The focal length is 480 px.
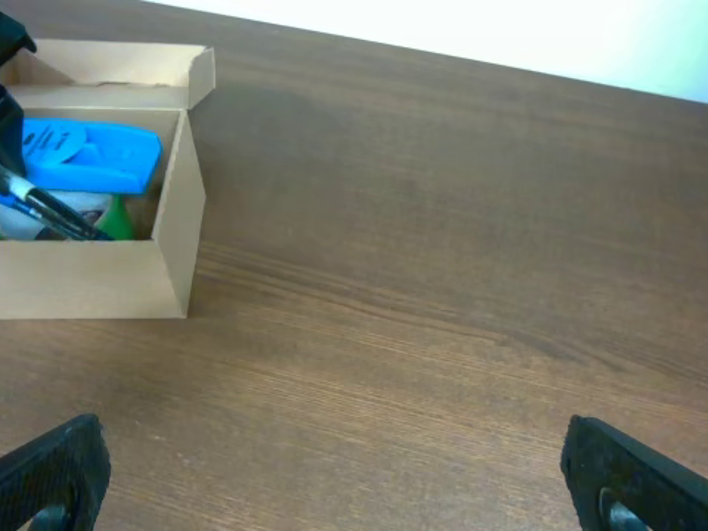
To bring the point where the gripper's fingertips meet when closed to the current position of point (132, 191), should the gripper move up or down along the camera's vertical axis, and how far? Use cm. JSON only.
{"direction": "up", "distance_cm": 8.9}

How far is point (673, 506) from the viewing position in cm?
6.7

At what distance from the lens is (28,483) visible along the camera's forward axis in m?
0.069

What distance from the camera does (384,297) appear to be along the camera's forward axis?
1.342 feet

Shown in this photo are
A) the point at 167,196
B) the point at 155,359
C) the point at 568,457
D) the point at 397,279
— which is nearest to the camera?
the point at 568,457

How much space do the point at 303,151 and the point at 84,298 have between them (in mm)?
261

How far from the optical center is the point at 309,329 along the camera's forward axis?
0.384m

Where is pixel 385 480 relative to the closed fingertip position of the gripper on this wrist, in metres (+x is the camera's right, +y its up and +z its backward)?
(0.024, -0.111, -0.229)

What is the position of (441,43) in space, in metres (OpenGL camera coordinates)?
(0.116, 0.295, -0.637)

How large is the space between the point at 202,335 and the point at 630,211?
43.6 centimetres

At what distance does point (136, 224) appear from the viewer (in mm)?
401

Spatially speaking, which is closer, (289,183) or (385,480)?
(385,480)

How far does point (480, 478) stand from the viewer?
33.0 cm

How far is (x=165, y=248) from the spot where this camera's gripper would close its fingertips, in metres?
0.263

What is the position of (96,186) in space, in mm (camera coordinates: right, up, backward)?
(-185, 57, -336)

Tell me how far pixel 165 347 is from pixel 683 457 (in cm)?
39.2

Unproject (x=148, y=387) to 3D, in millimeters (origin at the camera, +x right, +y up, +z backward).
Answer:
(-151, -89, -344)

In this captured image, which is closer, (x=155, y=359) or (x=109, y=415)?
(x=109, y=415)

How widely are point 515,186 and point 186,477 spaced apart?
405 mm

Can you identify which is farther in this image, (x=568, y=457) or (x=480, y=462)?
(x=480, y=462)

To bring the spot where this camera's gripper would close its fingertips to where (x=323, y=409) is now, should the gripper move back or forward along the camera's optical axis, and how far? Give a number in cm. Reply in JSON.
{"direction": "forward", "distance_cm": 25.3}

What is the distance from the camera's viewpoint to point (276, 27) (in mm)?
646

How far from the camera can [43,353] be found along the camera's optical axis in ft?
1.153

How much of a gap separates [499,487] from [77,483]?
1.011 feet

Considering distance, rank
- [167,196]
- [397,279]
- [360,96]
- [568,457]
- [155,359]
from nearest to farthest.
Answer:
[568,457]
[167,196]
[155,359]
[397,279]
[360,96]

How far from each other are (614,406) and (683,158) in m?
0.348

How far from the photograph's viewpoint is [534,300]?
0.421m
